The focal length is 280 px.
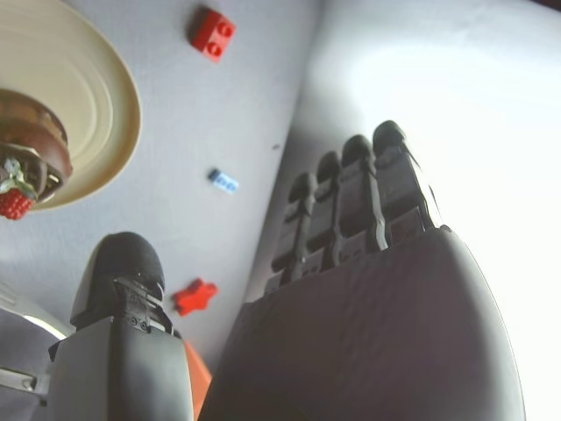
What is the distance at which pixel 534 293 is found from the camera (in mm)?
265

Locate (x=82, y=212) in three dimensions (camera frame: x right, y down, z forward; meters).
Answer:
(-0.176, -0.005, 0.232)

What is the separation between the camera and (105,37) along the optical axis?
176 mm

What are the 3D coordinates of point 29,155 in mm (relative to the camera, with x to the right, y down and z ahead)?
(-139, -33, 144)

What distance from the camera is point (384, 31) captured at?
23.9 centimetres

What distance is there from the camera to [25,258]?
0.222m

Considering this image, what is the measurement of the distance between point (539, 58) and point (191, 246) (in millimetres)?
356

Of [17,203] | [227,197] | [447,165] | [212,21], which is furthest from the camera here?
[227,197]

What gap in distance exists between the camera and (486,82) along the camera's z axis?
21.2cm

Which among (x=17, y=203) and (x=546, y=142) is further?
(x=546, y=142)

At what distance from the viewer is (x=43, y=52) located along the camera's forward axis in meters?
0.161

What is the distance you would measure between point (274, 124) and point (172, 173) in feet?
0.391

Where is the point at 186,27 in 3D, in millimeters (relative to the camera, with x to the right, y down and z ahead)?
(-79, -137, 202)

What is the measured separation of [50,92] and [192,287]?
27.0 centimetres

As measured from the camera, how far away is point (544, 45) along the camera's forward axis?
0.183 m

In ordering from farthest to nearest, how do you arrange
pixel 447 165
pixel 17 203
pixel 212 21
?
pixel 447 165 > pixel 212 21 > pixel 17 203

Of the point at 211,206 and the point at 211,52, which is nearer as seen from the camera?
the point at 211,52

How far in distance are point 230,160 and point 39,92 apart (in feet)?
0.518

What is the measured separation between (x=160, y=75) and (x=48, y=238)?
0.516ft

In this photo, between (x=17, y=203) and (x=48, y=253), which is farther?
(x=48, y=253)

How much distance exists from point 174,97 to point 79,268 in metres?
0.178

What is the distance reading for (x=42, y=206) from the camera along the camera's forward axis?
7.89 inches

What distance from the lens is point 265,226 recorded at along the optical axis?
1.354 ft
